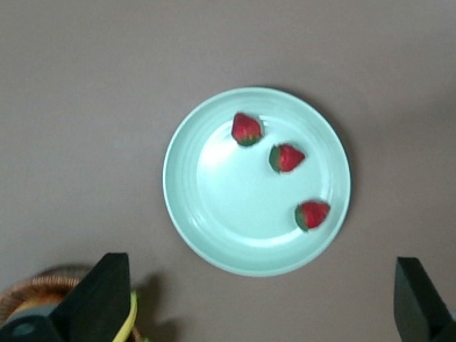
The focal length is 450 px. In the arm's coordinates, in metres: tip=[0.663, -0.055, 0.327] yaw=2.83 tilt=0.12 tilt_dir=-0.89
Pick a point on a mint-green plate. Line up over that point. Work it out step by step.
Mint-green plate: pixel (230, 205)
Going straight down, the gripper lands at: (313, 163)
Offset right in the picture ≈ -0.092 m
Offset up in the picture ≈ -0.045 m
Picture right, in the arm's axes = (cos(yaw), sin(yaw)) = (cos(2.83), sin(2.83)) = (-0.952, 0.307)
Picture up, in the arm's axes = (-sin(yaw), cos(yaw)) = (-0.307, -0.952)
Move = offset right * picture right + offset up * picture up = -0.092 * (-0.952, 0.307) + (-0.045) * (-0.307, -0.952) = (0.101, 0.015) m
Target = tip + move = (0.663, -0.055) + (0.101, 0.015) = (0.764, -0.040) m
Length of the move = sqrt(0.101^2 + 0.015^2) = 0.102 m
Lined up before the move (within 0.02 m)? 0.102 >= 0.02, so no
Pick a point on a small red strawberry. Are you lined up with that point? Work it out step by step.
Small red strawberry: pixel (310, 212)
Going straight down, the gripper lands at: (313, 163)
Offset right in the picture ≈ -0.003 m
Offset up in the picture ≈ -0.048 m
Picture right, in the arm's axes = (cos(yaw), sin(yaw)) = (cos(2.83), sin(2.83)) = (-0.952, 0.307)
Picture up, in the arm's axes = (-sin(yaw), cos(yaw)) = (-0.307, -0.952)
Move = offset right * picture right + offset up * picture up = -0.003 * (-0.952, 0.307) + (-0.048) * (-0.307, -0.952) = (0.018, 0.045) m
Target = tip + move = (0.663, -0.055) + (0.018, 0.045) = (0.681, -0.010) m
Length of the move = sqrt(0.018^2 + 0.045^2) = 0.048 m
Lined up (within 0.02 m)? 0.048 >= 0.02, so no
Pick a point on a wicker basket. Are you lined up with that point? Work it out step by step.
Wicker basket: pixel (51, 282)
Going straight down, the gripper lands at: (313, 163)
Offset right in the picture ≈ -0.289 m
Offset up in the picture ≈ -0.127 m
Picture right, in the arm's axes = (cos(yaw), sin(yaw)) = (cos(2.83), sin(2.83)) = (-0.952, 0.307)
Picture up, in the arm's axes = (-sin(yaw), cos(yaw)) = (-0.307, -0.952)
Move = offset right * picture right + offset up * picture up = -0.289 * (-0.952, 0.307) + (-0.127) * (-0.307, -0.952) = (0.314, 0.032) m
Target = tip + move = (0.663, -0.055) + (0.314, 0.032) = (0.977, -0.023) m
Length of the move = sqrt(0.314^2 + 0.032^2) = 0.316 m
Lined up (within 0.02 m)? 0.316 >= 0.02, so no
